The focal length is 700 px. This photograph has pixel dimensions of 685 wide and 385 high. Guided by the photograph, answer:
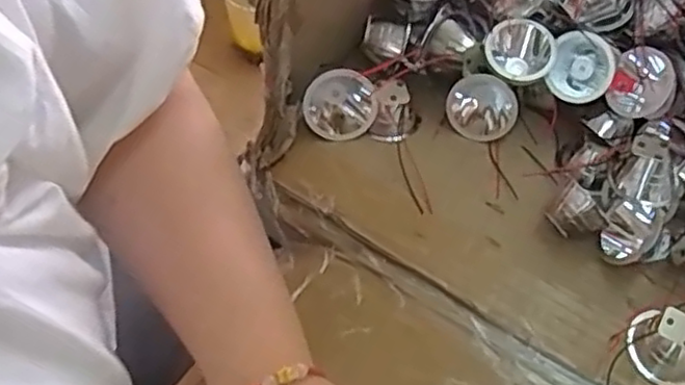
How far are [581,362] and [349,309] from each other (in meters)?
0.12

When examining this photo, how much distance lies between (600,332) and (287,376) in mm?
177

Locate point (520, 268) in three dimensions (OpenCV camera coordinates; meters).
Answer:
(0.100, 0.043, 0.383)

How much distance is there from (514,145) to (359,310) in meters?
0.14

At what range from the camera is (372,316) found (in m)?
0.38

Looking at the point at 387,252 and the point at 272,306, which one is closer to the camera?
the point at 272,306

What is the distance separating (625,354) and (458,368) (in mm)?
87

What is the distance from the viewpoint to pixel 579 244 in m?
0.39

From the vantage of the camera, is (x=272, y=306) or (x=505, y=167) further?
(x=505, y=167)

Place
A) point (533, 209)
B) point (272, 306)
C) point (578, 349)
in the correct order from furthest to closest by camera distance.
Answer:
point (533, 209) > point (578, 349) > point (272, 306)

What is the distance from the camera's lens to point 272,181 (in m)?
0.41

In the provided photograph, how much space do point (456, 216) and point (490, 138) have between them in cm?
6.1

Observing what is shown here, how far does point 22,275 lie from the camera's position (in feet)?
0.78

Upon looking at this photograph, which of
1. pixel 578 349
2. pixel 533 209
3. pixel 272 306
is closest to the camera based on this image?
pixel 272 306

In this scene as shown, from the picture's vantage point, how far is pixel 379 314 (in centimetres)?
38.2

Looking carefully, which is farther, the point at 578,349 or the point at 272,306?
the point at 578,349

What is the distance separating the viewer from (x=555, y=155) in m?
0.43

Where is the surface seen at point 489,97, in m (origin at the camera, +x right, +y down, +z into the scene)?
(0.093, -0.060, 0.431)

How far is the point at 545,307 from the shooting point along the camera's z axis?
0.37m

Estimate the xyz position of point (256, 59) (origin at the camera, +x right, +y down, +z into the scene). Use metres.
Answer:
(-0.083, -0.136, 0.739)

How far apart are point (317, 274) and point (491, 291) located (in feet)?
0.31

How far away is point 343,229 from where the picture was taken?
400 millimetres

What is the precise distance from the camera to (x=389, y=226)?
1.297 ft
